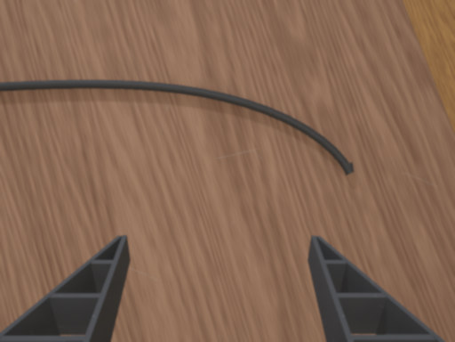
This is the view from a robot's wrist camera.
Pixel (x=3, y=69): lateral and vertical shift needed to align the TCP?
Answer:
17.1 cm left / 0.5 cm up
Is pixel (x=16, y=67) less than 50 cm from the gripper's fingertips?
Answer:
Yes
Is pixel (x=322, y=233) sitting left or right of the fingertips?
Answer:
Right
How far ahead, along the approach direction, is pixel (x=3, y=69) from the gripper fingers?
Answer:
20.5 cm
